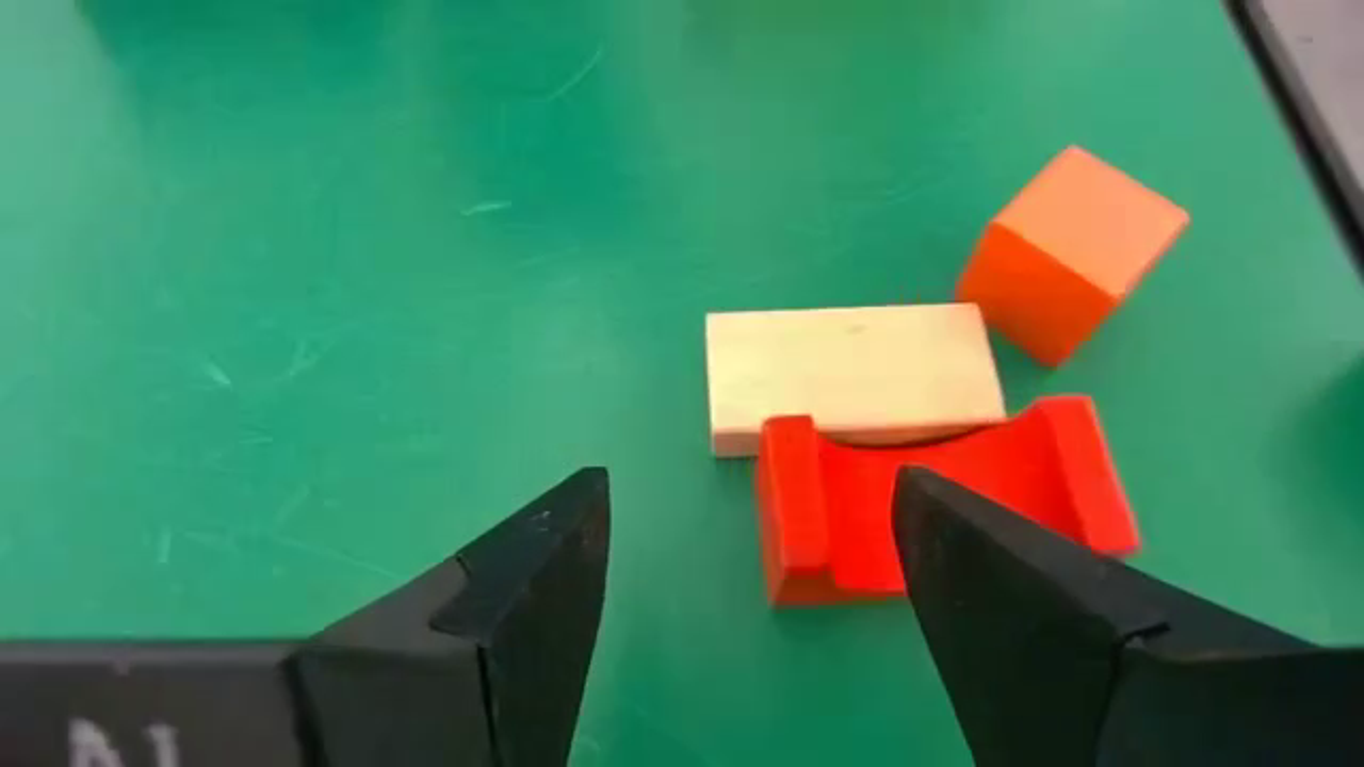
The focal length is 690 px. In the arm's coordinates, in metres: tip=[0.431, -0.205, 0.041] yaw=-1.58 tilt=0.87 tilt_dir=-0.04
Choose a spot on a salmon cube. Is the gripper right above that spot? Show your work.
Salmon cube: pixel (1066, 254)
Where the gripper would land: (732, 571)
Gap right in the image ≈ 0.067 m
Gap up in the image ≈ 0.054 m
Image right, in the arm's axes = (cos(yaw), sin(yaw)) = (cos(-1.58), sin(-1.58)) = (-0.009, -1.000)
Image up, in the arm's axes = (-sin(yaw), cos(yaw)) = (1.000, -0.009)
Move = gap right × image right + gap up × image up = 0.067 × (-0.009, -1.000) + 0.054 × (1.000, -0.009) = (0.053, -0.067) m
Goal = tip + move = (0.431, -0.205) + (0.053, -0.067) = (0.484, -0.272) m
Distance to move = √(0.053² + (-0.067)²) = 0.085 m
Lined up (within 0.02 m)? 0.085 ≥ 0.02, so no
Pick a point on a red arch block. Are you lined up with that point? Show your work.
Red arch block: pixel (862, 525)
Where the gripper would land: (732, 571)
Gap right in the image ≈ 0.024 m
Gap up in the image ≈ 0.005 m
Image right, in the arm's axes = (cos(yaw), sin(yaw)) = (cos(-1.58), sin(-1.58)) = (-0.009, -1.000)
Image up, in the arm's axes = (-sin(yaw), cos(yaw)) = (1.000, -0.009)
Move = gap right × image right + gap up × image up = 0.024 × (-0.009, -1.000) + 0.005 × (1.000, -0.009) = (0.005, -0.024) m
Goal = tip + move = (0.431, -0.205) + (0.005, -0.024) = (0.436, -0.229) m
Distance to move = √(0.005² + (-0.024)²) = 0.025 m
Lined up (within 0.02 m)? 0.025 ≥ 0.02, so no
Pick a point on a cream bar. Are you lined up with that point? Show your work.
Cream bar: pixel (853, 376)
Where the gripper would land: (732, 571)
Gap right in the image ≈ 0.025 m
Gap up in the image ≈ 0.035 m
Image right, in the arm's axes = (cos(yaw), sin(yaw)) = (cos(-1.58), sin(-1.58)) = (-0.009, -1.000)
Image up, in the arm's axes = (-sin(yaw), cos(yaw)) = (1.000, -0.009)
Move = gap right × image right + gap up × image up = 0.025 × (-0.009, -1.000) + 0.035 × (1.000, -0.009) = (0.035, -0.025) m
Goal = tip + move = (0.431, -0.205) + (0.035, -0.025) = (0.466, -0.230) m
Distance to move = √(0.035² + (-0.025)²) = 0.043 m
Lined up (within 0.02 m)? 0.043 ≥ 0.02, so no
